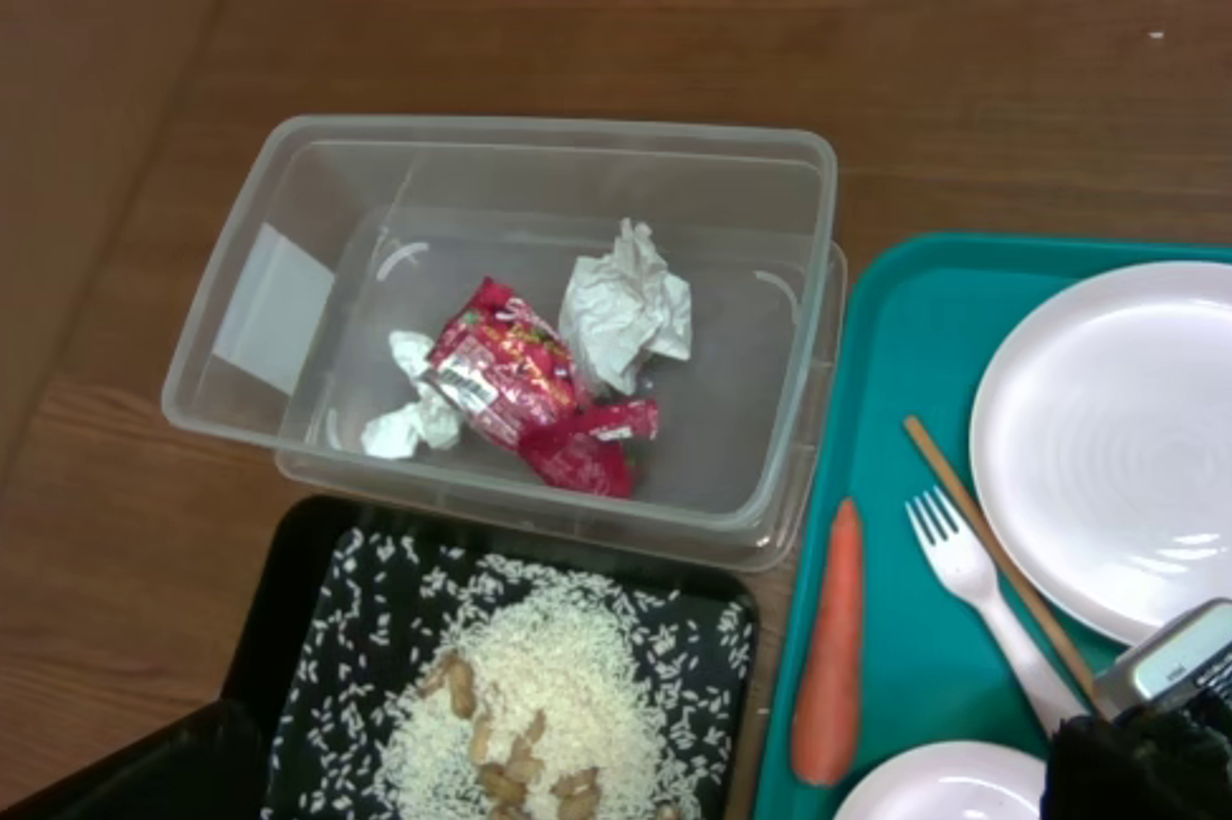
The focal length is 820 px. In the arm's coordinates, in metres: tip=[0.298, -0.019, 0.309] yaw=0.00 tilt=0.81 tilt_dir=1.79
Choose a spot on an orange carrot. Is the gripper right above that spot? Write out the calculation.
Orange carrot: at (825, 720)
Where the gripper would land: (801, 744)
Error right in the image ≈ 0.011 m
Error up in the image ≈ 0.010 m
Image right, in the arm's axes = (cos(yaw), sin(yaw)) = (cos(0.00), sin(0.00)) = (1.000, 0.000)
Image up, in the arm's axes = (-sin(yaw), cos(yaw)) = (0.000, 1.000)
Move = error right × image right + error up × image up = 0.011 × (1.000, 0.000) + 0.010 × (0.000, 1.000) = (0.011, 0.010) m
Target = tip + move = (0.298, -0.019) + (0.011, 0.010) = (0.309, -0.009) m
Length of the move = √(0.011² + 0.010²) = 0.015 m
Lined up (within 0.02 m)? 0.015 < 0.02, so yes
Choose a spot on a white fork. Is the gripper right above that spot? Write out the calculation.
White fork: at (954, 555)
Where the gripper would land: (801, 744)
Error right in the image ≈ 0.074 m
Error up in the image ≈ 0.085 m
Image right, in the arm's axes = (cos(yaw), sin(yaw)) = (cos(0.00), sin(0.00)) = (1.000, 0.000)
Image up, in the arm's axes = (-sin(yaw), cos(yaw)) = (0.000, 1.000)
Move = error right × image right + error up × image up = 0.074 × (1.000, 0.000) + 0.085 × (0.000, 1.000) = (0.074, 0.085) m
Target = tip + move = (0.298, -0.019) + (0.074, 0.085) = (0.372, 0.066) m
Length of the move = √(0.074² + 0.085²) = 0.113 m
Lined up (within 0.02 m)? 0.113 ≥ 0.02, so no
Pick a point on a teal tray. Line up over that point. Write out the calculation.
Teal tray: at (949, 289)
Where the gripper would land: (801, 744)
Error right in the image ≈ 0.086 m
Error up in the image ≈ 0.227 m
Image right, in the arm's axes = (cos(yaw), sin(yaw)) = (cos(0.00), sin(0.00)) = (1.000, 0.000)
Image up, in the arm's axes = (-sin(yaw), cos(yaw)) = (0.000, 1.000)
Move = error right × image right + error up × image up = 0.086 × (1.000, 0.000) + 0.227 × (0.000, 1.000) = (0.086, 0.227) m
Target = tip + move = (0.298, -0.019) + (0.086, 0.227) = (0.384, 0.208) m
Length of the move = √(0.086² + 0.227²) = 0.243 m
Lined up before the move (within 0.02 m)? 0.243 ≥ 0.02, so no
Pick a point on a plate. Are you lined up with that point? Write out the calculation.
Plate: at (1207, 441)
Where the gripper would land: (801, 744)
Error right in the image ≈ 0.190 m
Error up in the image ≈ 0.133 m
Image right, in the arm's axes = (cos(yaw), sin(yaw)) = (cos(0.00), sin(0.00)) = (1.000, 0.000)
Image up, in the arm's axes = (-sin(yaw), cos(yaw)) = (0.000, 1.000)
Move = error right × image right + error up × image up = 0.190 × (1.000, 0.000) + 0.133 × (0.000, 1.000) = (0.190, 0.133) m
Target = tip + move = (0.298, -0.019) + (0.190, 0.133) = (0.488, 0.114) m
Length of the move = √(0.190² + 0.133²) = 0.232 m
Lined up (within 0.02 m)? 0.232 ≥ 0.02, so no
